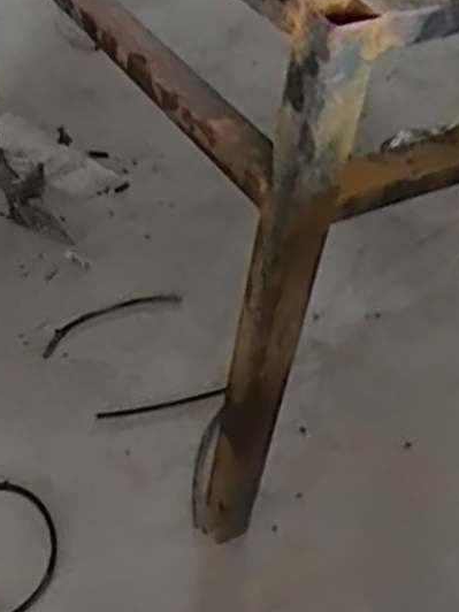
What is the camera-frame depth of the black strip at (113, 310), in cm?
143.7
